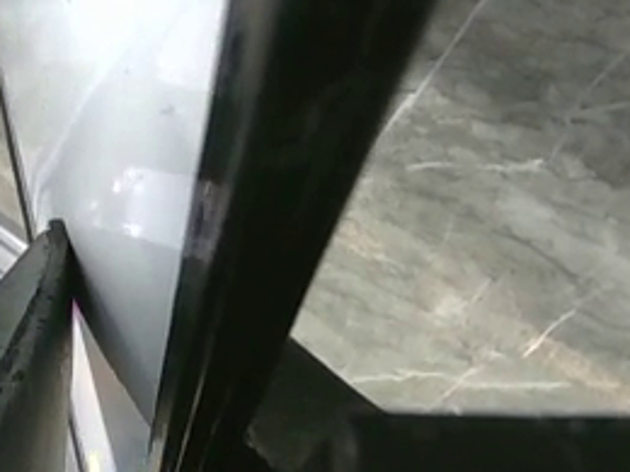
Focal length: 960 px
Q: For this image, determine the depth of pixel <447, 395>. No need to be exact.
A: about 357 mm
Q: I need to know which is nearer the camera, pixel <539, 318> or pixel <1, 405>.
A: pixel <1, 405>
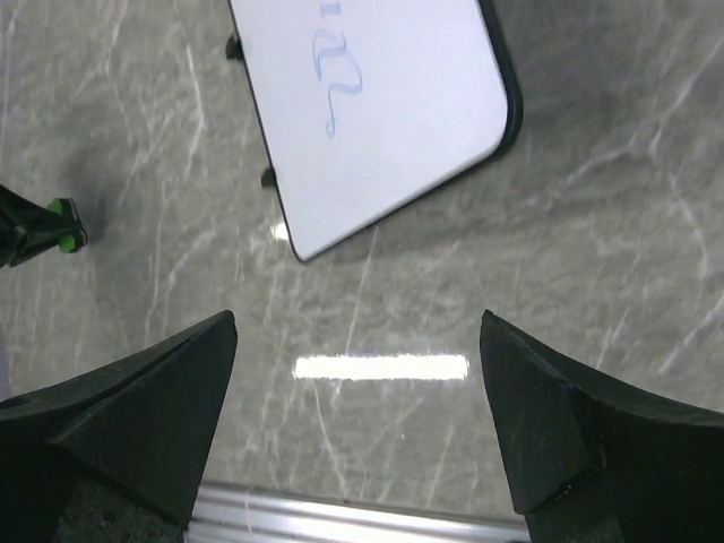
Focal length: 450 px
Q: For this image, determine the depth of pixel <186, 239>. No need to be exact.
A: about 549 mm
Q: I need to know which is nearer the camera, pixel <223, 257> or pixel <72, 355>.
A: pixel <223, 257>
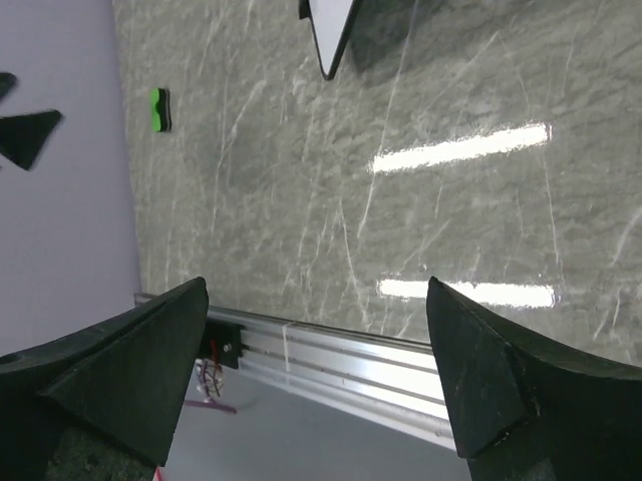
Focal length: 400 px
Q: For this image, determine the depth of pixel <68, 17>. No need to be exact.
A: about 779 mm
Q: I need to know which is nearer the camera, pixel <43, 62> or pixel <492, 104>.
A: pixel <492, 104>
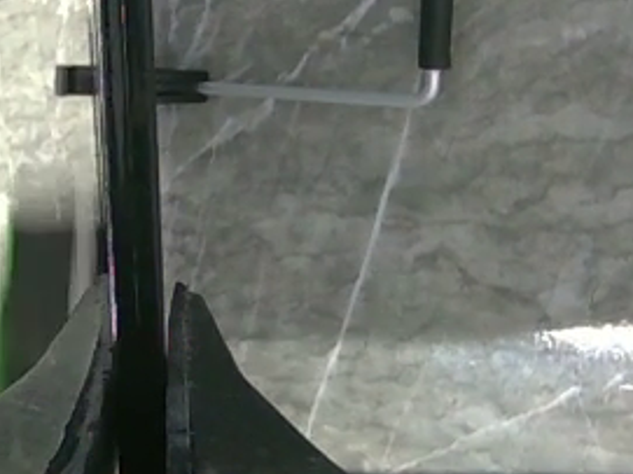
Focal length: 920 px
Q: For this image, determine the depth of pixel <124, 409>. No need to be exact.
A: about 104 mm
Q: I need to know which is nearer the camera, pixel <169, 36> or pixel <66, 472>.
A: pixel <66, 472>
